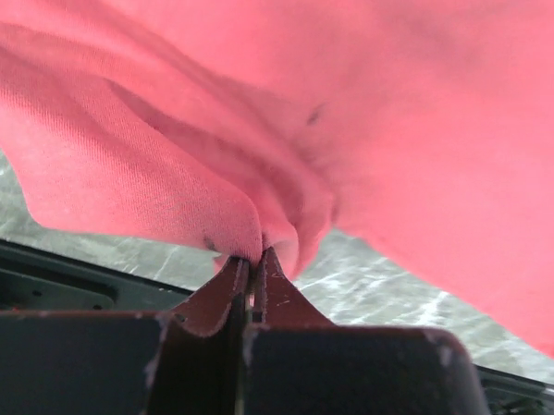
* **the spot at (98, 291) camera depth:** 0.255 m
* **range offset the spot at (86, 140) behind the spot at (378, 330):** 0.126 m
* **measured distance the spot at (98, 291) to the spot at (378, 330):** 0.265 m
* **the spot at (468, 210) range from camera:** 0.256 m
* **the spot at (500, 399) distance to camera:** 0.441 m
* **lens-to-spot at (371, 314) distance:** 0.318 m
* **the spot at (354, 411) depth from viewpoint:** 0.028 m
